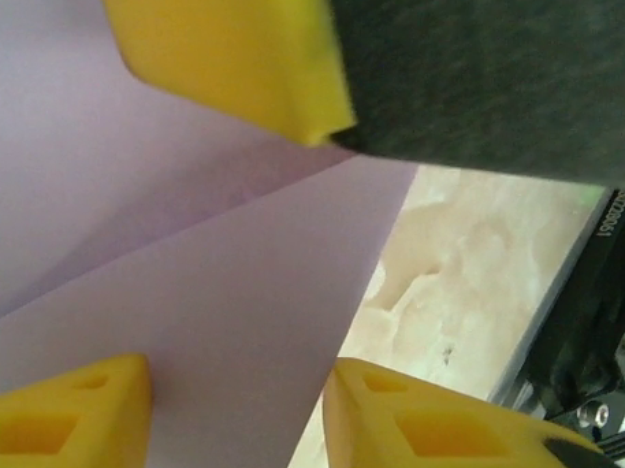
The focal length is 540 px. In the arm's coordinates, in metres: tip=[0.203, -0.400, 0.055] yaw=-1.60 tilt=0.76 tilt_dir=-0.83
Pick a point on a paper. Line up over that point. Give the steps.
Paper: at (240, 304)
Going straight down, the gripper lands at: (228, 378)
Gap right in the image ≈ 0.002 m
Gap up in the image ≈ 0.013 m
Image right, in the arm's axes = (cos(yaw), sin(yaw)) = (cos(-1.60), sin(-1.60)) = (-0.029, -1.000)
Image up, in the arm's axes = (-sin(yaw), cos(yaw)) = (1.000, -0.029)
Move = gap right × image right + gap up × image up = 0.002 × (-0.029, -1.000) + 0.013 × (1.000, -0.029) = (0.013, -0.002) m
Goal = tip + move = (0.203, -0.400) + (0.013, -0.002) = (0.216, -0.402) m
Distance to move = √(0.013² + (-0.002)²) = 0.013 m
Lined up to begin with (within 0.02 m)? 0.013 < 0.02, so yes
